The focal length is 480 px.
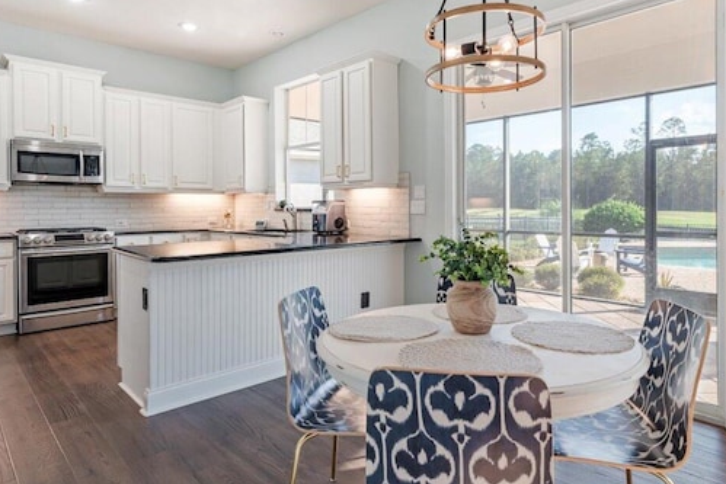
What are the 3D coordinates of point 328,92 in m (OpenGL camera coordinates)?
(-0.30, 1.34, -4.26)

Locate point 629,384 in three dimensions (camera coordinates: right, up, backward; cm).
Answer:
(74, -39, -130)

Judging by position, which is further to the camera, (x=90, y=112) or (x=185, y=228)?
(x=185, y=228)

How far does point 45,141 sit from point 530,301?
476 centimetres

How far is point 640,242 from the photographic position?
2.76m

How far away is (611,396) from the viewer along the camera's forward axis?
4.22 ft

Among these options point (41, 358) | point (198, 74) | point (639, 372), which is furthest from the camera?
point (198, 74)

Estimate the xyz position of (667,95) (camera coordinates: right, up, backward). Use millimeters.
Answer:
(1754, 846, -2604)

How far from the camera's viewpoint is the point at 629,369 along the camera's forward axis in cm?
134

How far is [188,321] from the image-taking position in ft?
9.97

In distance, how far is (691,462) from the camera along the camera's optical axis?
212cm

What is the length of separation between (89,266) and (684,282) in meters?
5.14

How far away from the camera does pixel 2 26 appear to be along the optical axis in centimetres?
486

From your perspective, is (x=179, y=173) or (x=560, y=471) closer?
(x=560, y=471)

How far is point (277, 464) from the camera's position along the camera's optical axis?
2.31 metres

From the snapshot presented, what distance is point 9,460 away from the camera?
2.41 metres

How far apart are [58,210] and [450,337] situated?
5176 millimetres

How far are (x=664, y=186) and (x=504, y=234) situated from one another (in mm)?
1121

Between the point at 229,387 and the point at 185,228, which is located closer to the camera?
the point at 229,387

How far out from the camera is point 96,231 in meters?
5.11

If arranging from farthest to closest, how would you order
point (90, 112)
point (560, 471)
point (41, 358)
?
point (90, 112) > point (41, 358) > point (560, 471)

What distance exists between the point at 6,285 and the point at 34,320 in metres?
0.39

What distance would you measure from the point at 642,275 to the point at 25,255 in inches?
201
